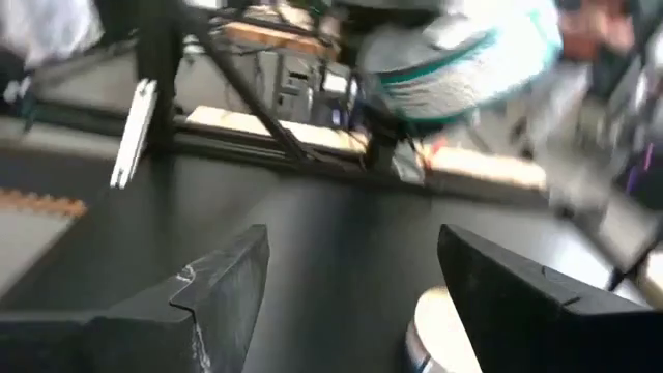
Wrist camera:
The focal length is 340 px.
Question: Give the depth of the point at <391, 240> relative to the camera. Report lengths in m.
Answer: 0.453

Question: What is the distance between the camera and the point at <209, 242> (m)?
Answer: 0.389

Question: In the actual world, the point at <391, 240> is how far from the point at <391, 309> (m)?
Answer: 0.112

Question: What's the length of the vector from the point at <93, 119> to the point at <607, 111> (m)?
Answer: 4.333

